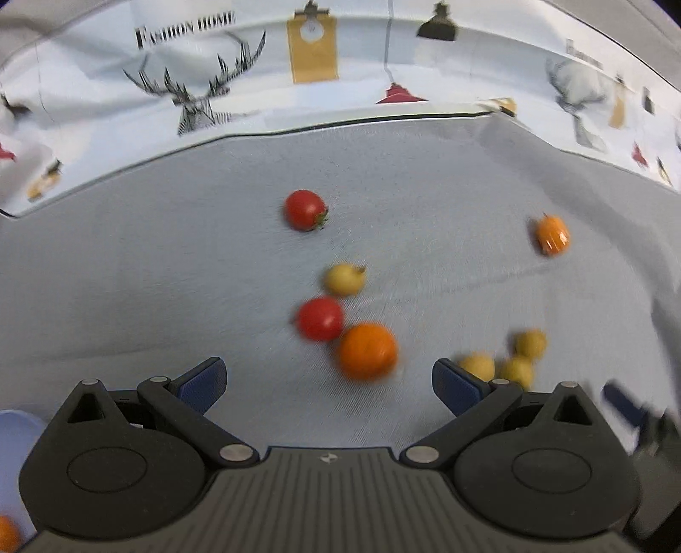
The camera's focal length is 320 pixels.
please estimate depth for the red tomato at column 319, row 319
0.199 m

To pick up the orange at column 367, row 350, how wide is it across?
0.038 m

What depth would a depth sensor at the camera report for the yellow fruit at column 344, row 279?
0.213 m

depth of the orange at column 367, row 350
0.183 m

